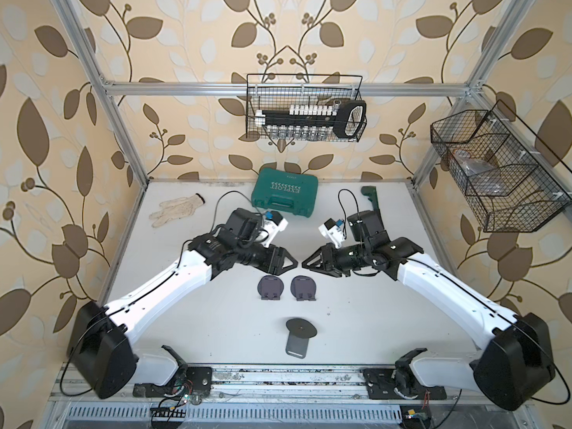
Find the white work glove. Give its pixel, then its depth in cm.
(179, 207), 112.7 cm
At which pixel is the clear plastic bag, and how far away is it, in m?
(483, 178), 0.715 m
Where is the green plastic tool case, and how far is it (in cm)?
(272, 188), 113.5 cm
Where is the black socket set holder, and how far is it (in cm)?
(303, 121), 85.5 cm
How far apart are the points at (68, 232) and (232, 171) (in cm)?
64.0
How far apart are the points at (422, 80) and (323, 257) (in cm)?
68.2
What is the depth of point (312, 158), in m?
1.180
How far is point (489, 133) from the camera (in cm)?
82.6
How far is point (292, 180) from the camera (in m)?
1.164
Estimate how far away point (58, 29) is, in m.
0.772
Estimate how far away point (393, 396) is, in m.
0.732
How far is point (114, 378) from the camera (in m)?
0.423
